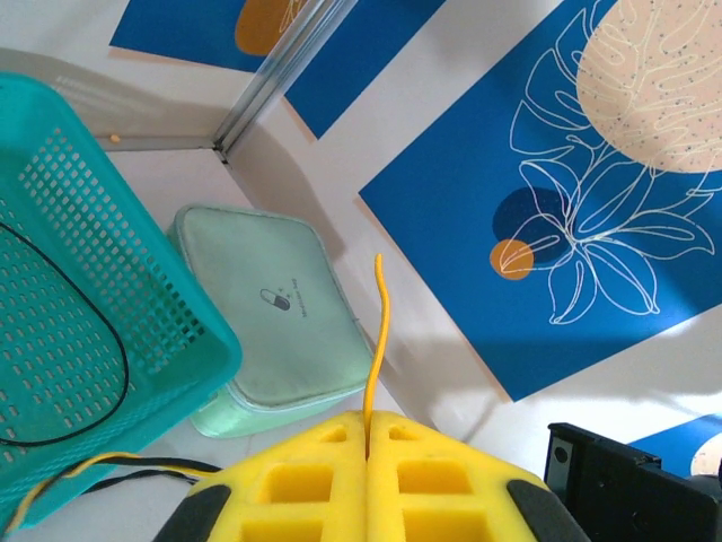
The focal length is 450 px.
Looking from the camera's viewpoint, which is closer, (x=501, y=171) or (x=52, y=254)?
(x=52, y=254)

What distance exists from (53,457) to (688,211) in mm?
709

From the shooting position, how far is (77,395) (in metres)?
0.392

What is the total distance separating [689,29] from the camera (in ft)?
1.629

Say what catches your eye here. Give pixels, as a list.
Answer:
- thin yellow wire (385, 309)

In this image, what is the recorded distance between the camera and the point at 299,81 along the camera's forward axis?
0.720 metres

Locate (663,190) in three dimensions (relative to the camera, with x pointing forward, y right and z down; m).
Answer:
(0.544, 0.374, -0.099)

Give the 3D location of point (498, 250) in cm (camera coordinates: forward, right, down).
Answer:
(65.0, 20.0, -3.0)

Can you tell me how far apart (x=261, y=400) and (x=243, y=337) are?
6.9 centimetres

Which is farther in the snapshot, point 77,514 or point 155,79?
point 155,79

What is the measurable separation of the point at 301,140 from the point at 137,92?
0.842ft

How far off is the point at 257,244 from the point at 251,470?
1.594ft

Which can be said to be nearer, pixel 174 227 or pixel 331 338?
pixel 174 227

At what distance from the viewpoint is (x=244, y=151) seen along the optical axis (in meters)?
0.800

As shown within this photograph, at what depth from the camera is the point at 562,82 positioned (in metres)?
0.562

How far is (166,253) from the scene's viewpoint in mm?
415

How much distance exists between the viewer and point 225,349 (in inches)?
15.91

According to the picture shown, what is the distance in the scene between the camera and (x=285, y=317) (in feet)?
1.676
